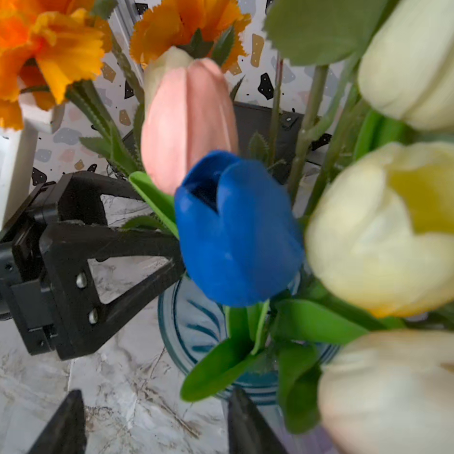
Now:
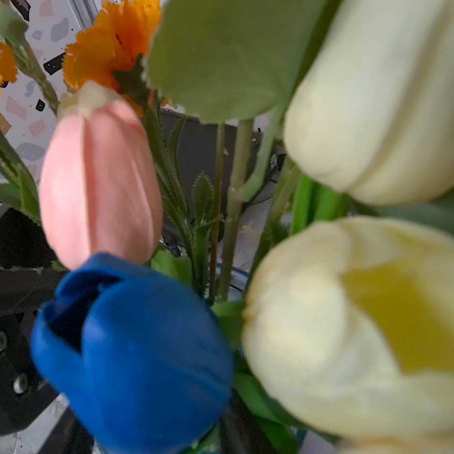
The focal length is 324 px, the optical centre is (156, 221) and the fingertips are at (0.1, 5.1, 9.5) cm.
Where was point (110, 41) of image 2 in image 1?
[175, 17]
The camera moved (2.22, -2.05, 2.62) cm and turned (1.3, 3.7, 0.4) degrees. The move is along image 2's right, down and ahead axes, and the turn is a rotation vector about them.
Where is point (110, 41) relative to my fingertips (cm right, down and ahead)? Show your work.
In image 1: (175, 17)
Lens distortion: small
Corrected for the turn = (175, 17) rotated by (-1.3, -3.7, -0.4) degrees = (153, 27)
Disparity in x = 153 - 110 = 43 px
Pixels from centre = 153 - 156 = -3 px
Depth = (focal length * move right - pixels from centre * move ahead) / disparity = (324 * 2.22 - (-3) * 2.62) / 43 = (719.28 - (-7.86)) / 43 = 727.14 / 43 = 16.9 cm
Right of the camera ~ -2.4 cm
Down from the camera ~ -8.8 cm
Offset = (right, down, depth) - fingertips = (-2.4, -8.8, 16.9) - (0.1, 5.1, 9.5) = (-2.5, -13.9, 7.4) cm
If I closed now, would that point be between the fingertips? no
